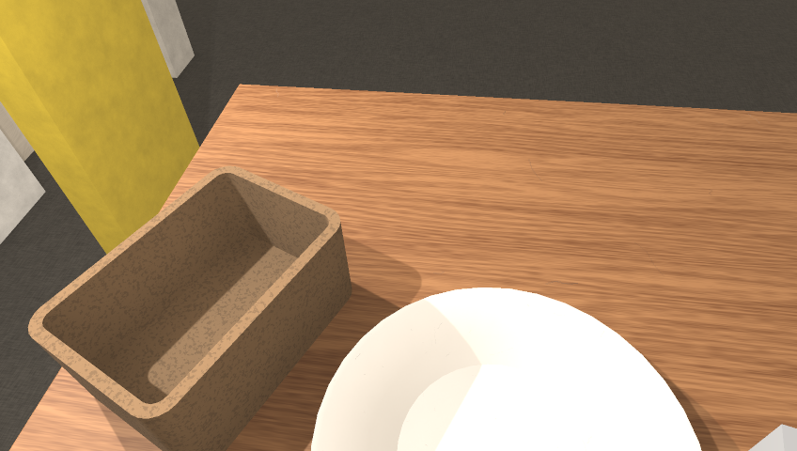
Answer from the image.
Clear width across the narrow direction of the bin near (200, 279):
71 mm
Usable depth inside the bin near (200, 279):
49 mm
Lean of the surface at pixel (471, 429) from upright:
90°
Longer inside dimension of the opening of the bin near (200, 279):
107 mm
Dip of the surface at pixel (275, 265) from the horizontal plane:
0°
